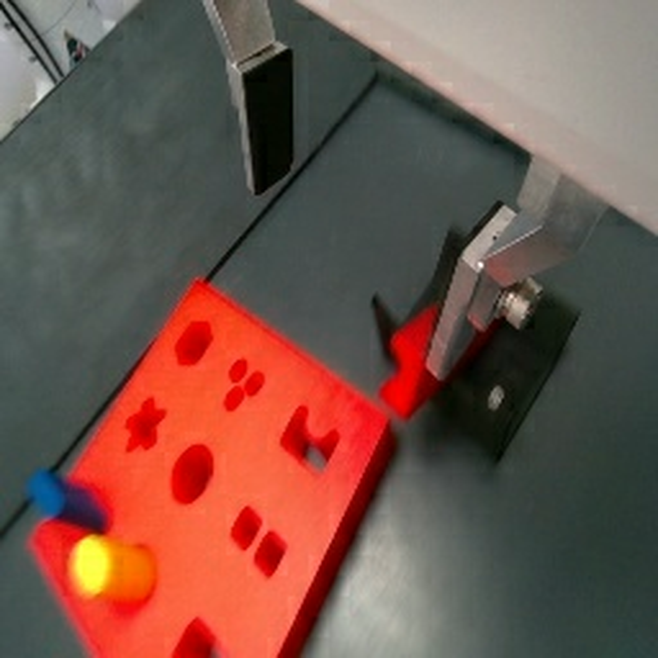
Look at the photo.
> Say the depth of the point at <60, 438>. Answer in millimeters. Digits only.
429
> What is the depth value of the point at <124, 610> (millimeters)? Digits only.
302
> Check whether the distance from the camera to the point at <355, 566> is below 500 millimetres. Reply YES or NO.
YES
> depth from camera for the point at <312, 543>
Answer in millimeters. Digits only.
285
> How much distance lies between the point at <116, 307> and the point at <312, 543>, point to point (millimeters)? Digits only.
297
